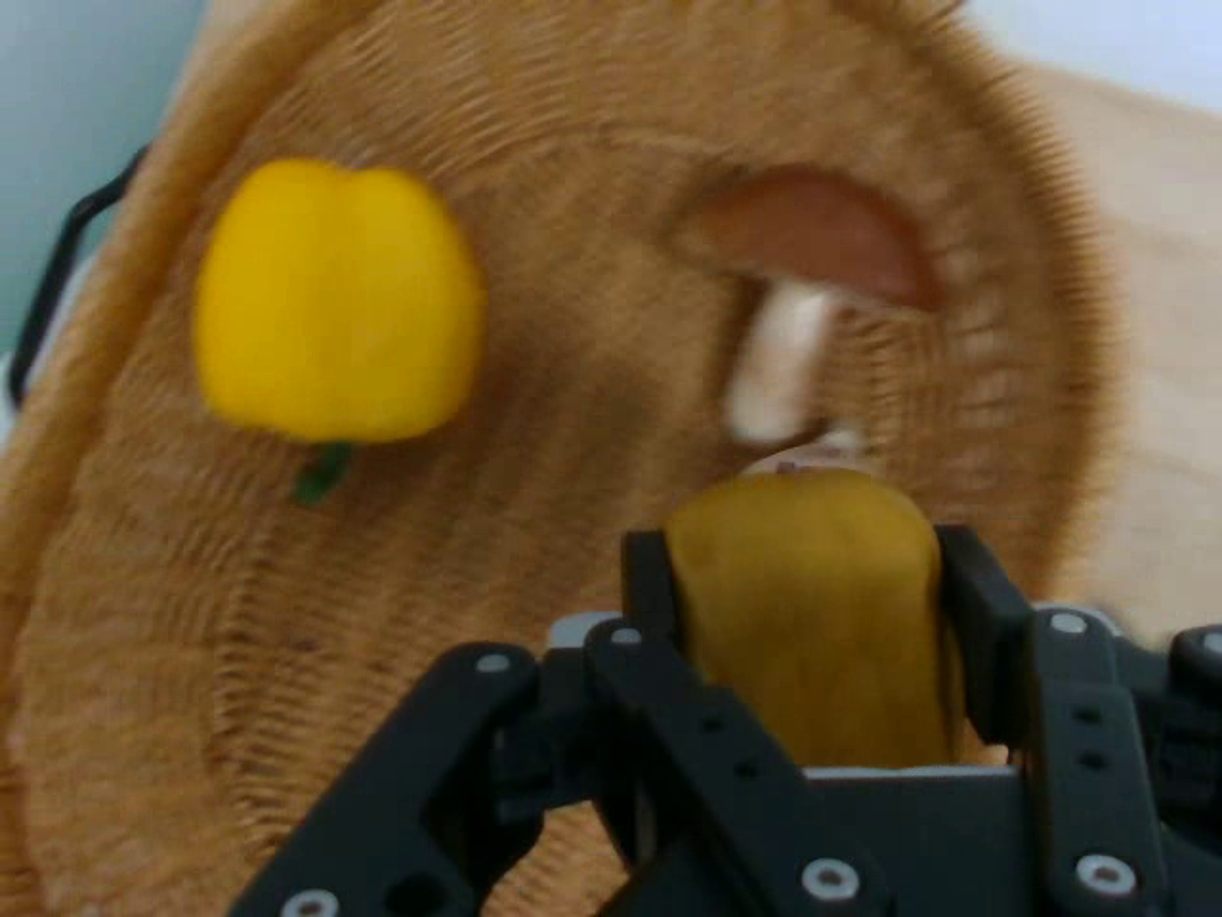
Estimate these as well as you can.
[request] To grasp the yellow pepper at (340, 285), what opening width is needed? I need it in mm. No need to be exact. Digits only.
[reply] 79
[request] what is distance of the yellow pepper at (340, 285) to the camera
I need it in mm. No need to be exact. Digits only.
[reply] 310
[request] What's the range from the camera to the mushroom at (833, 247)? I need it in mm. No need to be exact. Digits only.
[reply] 307
